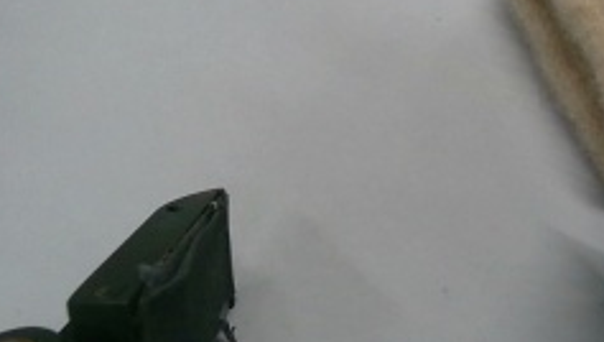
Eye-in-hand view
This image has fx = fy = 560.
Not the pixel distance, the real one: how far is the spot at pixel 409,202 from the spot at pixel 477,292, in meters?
0.023m

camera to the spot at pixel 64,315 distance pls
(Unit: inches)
4.3in

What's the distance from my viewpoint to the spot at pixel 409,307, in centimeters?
10.2cm

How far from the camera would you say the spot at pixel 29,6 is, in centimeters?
15.8cm

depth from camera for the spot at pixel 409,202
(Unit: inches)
4.5in

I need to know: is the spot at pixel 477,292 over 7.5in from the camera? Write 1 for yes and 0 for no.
0

